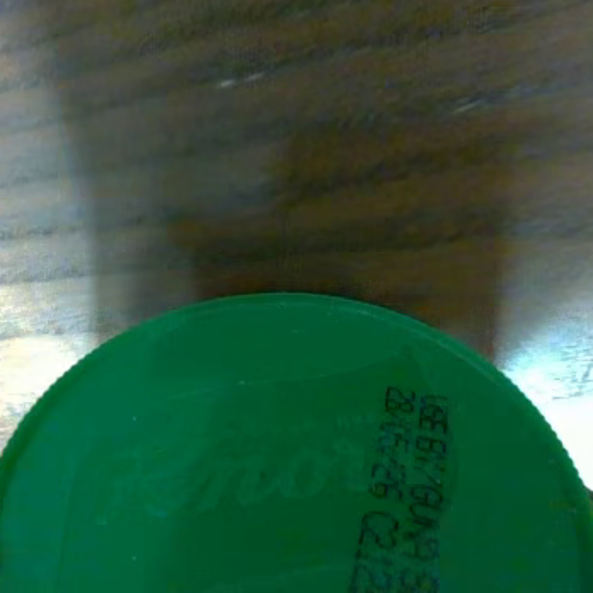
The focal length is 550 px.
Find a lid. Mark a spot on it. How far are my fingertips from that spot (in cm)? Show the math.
Where the fingertips would meet: at (269, 486), depth ~ 9.5 cm
Lid: at (282, 447), depth ~ 6.5 cm
Forward = object depth - fingertip depth = 6.5 - 9.5 = -3.0 cm
Right of the fingertips ~ 0.1 cm
Down from the fingertips ~ -1.6 cm
Total distance = sqrt(forward**2 + right**2 + down**2) = sqrt((-3.0)**2 + 0.1**2 + (-1.6)**2) = 3.4 cm
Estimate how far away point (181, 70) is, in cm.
7.2
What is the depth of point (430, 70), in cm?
6.8
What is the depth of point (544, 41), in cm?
6.4
